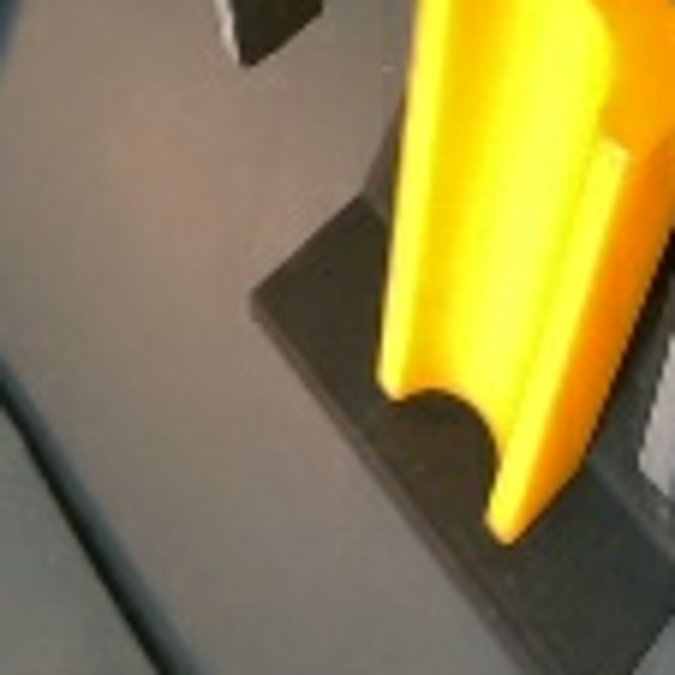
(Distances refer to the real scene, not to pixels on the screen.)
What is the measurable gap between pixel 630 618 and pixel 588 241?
9.0 cm

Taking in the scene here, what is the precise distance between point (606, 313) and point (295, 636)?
0.526 ft

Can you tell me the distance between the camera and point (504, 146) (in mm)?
183

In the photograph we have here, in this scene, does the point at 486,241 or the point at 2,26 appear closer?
the point at 486,241

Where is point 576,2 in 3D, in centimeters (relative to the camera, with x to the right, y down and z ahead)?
(4.0, -4.2, 15.3)

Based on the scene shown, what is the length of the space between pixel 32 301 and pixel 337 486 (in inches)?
5.79

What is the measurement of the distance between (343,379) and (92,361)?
0.460 feet

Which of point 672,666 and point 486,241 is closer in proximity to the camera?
point 486,241

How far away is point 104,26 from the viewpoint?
1.087ft

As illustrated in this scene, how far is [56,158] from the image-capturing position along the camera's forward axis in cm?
35.1

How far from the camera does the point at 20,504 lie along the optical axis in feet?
1.158

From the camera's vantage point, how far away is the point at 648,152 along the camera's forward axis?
0.457ft

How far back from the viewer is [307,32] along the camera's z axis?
11.02 inches

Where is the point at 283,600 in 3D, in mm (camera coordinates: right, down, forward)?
(-17, 64, 300)

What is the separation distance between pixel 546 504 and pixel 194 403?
137 millimetres

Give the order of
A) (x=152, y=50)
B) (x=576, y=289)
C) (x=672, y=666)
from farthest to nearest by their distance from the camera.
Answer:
(x=152, y=50)
(x=672, y=666)
(x=576, y=289)

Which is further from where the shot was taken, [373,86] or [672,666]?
[373,86]

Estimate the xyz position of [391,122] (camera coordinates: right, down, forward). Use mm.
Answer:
(15, -44, 257)

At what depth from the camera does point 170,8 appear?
31.2 centimetres

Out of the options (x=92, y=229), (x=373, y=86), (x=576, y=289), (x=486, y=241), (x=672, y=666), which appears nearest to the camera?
(x=576, y=289)

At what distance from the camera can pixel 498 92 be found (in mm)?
175

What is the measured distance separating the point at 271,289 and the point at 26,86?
0.157 meters

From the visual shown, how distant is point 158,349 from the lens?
0.326 metres
